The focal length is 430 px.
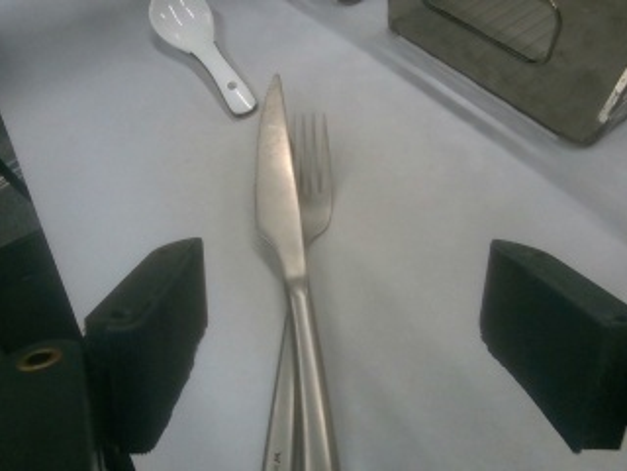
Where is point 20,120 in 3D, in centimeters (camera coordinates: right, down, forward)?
(-19.9, -7.8, 28.3)

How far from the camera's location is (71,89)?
0.294 meters

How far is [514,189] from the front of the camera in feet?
0.679

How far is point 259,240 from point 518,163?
0.135m

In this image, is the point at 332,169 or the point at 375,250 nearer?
the point at 375,250

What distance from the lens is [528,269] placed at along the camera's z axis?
0.083 m

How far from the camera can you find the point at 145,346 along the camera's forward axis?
65 millimetres

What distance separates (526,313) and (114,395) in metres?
0.075

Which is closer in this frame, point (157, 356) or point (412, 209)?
point (157, 356)

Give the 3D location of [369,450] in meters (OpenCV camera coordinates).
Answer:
(0.020, 0.079, 0.157)

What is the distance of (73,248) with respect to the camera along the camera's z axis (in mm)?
222

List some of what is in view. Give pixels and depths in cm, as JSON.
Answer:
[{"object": "knife", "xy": [283, 226], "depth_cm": 19.2}]

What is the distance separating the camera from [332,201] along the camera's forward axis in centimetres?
21.7

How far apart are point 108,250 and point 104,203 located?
3.2 centimetres

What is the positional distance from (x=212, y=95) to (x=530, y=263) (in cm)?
23.7

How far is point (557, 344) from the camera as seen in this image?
0.075 m

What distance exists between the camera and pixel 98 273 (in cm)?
21.2
